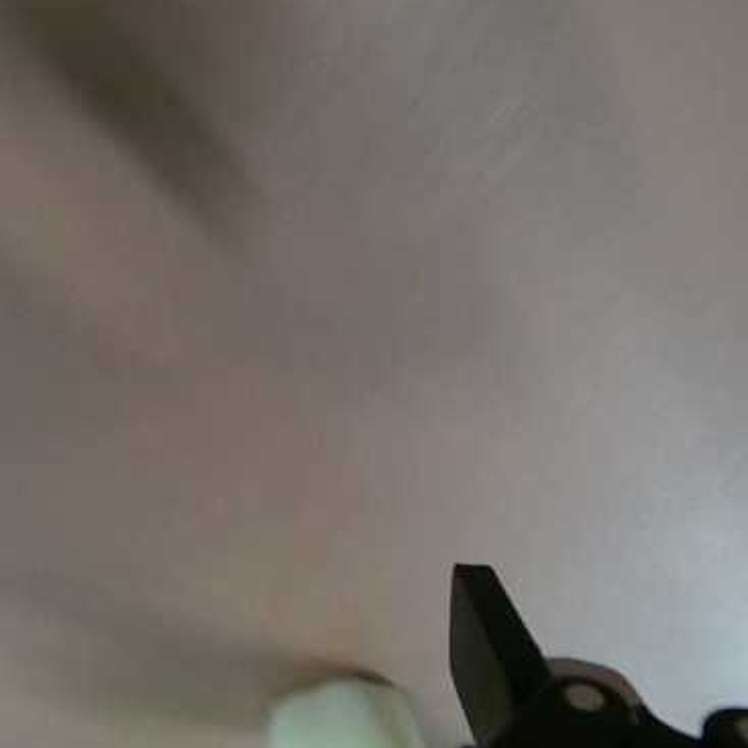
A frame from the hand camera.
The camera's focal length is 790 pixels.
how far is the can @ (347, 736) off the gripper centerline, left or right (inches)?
right: 1.8
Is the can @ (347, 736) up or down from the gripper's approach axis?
down
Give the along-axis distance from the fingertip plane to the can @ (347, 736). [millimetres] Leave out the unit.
168
